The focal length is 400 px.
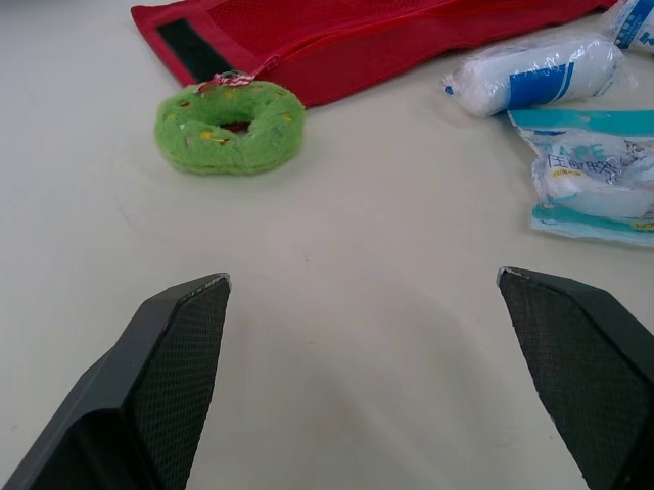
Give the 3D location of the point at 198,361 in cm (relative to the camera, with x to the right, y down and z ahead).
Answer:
(-2.5, 2.3, 7.9)

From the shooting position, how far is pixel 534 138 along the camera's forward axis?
20.3cm

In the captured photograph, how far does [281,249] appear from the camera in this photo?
163 millimetres

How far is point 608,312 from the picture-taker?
7.0 cm

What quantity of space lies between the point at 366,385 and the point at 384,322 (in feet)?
0.079

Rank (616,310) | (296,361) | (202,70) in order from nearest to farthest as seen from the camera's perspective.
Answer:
(616,310), (296,361), (202,70)

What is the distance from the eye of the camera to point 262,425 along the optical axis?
111 millimetres

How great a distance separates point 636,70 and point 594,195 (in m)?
0.150

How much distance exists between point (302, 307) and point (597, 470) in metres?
0.095

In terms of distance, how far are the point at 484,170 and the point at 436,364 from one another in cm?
10.8

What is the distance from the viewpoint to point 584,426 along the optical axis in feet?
0.228

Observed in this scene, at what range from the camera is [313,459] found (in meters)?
0.110

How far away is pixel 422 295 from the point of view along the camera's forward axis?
0.149 metres

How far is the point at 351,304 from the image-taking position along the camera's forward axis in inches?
5.75

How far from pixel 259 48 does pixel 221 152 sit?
0.404 ft

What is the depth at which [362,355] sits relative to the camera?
133 mm

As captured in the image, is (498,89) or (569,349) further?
(498,89)

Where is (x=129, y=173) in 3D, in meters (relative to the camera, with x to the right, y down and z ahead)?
(-0.095, -0.035, 0.191)

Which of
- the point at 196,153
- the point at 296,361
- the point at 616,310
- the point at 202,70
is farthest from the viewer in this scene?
the point at 202,70

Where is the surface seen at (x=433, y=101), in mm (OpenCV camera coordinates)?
(61, -85, 233)

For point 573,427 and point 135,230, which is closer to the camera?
point 573,427

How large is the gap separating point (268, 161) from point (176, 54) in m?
0.133

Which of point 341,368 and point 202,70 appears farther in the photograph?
point 202,70
